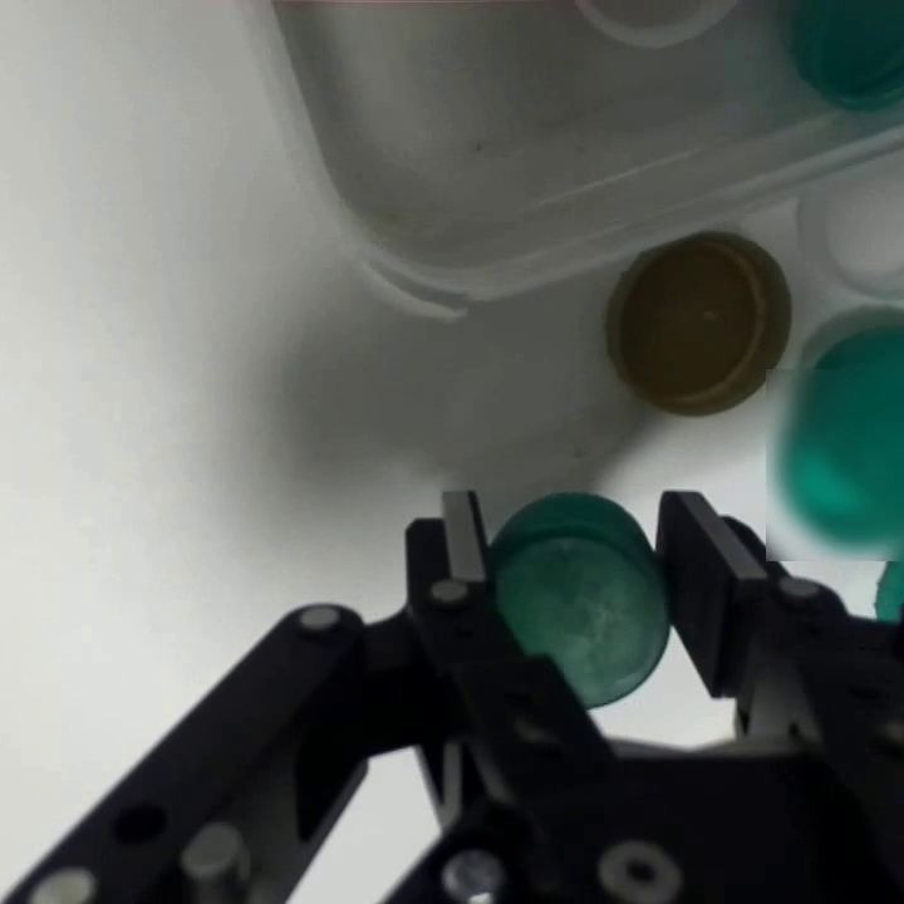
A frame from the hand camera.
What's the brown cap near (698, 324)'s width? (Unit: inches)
1.7 in
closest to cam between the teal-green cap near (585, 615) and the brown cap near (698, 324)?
the teal-green cap
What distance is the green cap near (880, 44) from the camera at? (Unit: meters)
0.175 m
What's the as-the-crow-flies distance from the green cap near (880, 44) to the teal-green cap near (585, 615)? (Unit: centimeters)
13.1 cm
